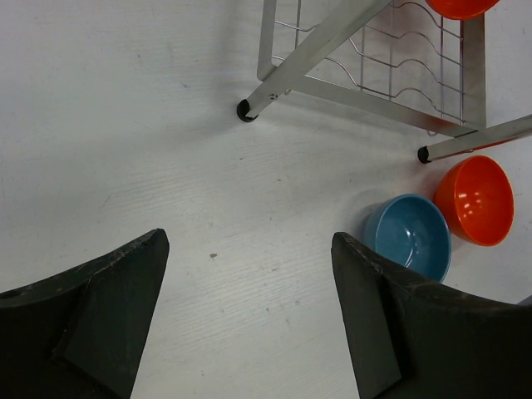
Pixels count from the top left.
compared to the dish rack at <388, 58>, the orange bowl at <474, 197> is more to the right in this shot.
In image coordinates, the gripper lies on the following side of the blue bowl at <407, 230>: left.
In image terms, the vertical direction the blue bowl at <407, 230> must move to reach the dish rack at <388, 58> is up.
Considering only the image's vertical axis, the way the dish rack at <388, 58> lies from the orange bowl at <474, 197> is up.
